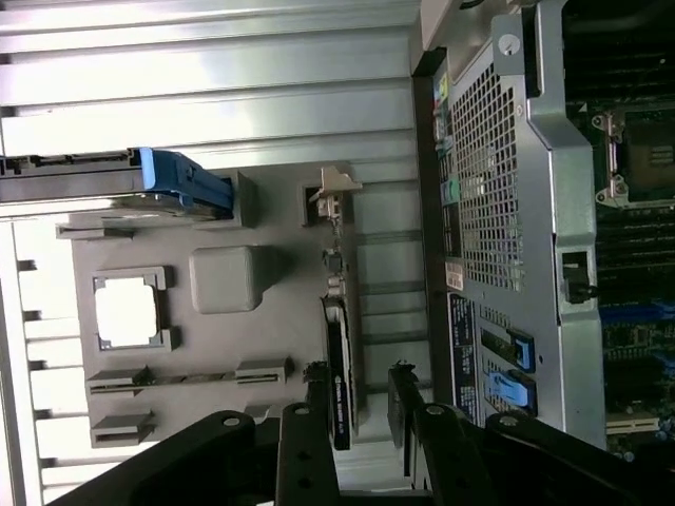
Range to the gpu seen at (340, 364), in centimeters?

It's about 24.7 centimeters away.

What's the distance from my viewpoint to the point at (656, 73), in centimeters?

Around 30.1 centimeters.

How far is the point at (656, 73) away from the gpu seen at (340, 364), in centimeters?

Looks like 31.0 centimeters.

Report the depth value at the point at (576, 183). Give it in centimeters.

The depth is 15.6 centimeters.

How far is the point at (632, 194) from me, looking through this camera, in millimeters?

I'd say 305 millimeters.

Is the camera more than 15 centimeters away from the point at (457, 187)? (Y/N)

Y

